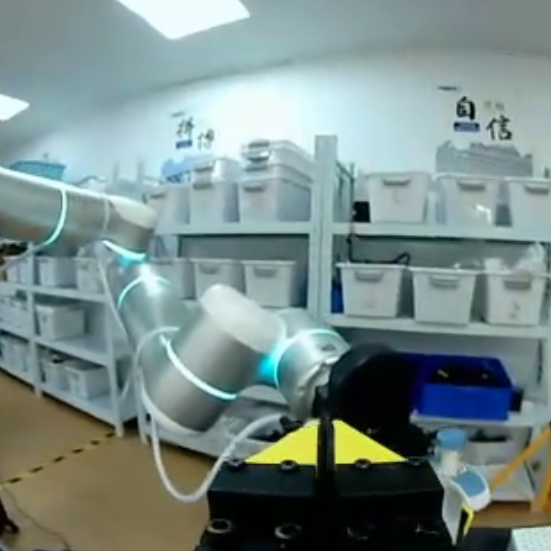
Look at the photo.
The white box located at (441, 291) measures 24 centimeters across.
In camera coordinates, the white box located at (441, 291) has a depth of 151 centimeters.
